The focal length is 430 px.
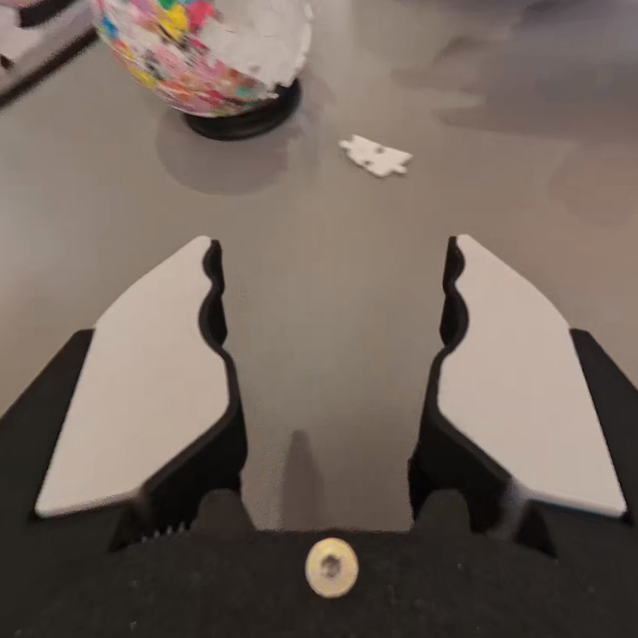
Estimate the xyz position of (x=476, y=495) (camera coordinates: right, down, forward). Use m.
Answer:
(0.025, 0.027, 0.070)

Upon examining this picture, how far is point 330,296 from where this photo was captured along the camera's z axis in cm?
24.2

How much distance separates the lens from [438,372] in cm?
8.0

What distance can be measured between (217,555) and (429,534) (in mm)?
25

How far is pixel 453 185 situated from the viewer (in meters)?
0.256

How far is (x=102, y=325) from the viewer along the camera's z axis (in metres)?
0.092

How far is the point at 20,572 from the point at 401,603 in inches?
1.79

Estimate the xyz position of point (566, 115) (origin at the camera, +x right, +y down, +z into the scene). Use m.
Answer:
(0.164, -0.134, 0.261)

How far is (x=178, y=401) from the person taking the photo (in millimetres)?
77

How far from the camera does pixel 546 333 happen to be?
0.284 feet

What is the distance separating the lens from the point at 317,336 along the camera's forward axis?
0.771ft

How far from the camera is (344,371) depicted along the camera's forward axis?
226 mm

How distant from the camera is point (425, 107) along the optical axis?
0.283 meters

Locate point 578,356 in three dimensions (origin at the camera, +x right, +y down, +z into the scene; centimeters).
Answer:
(5.0, 0.7, 8.2)
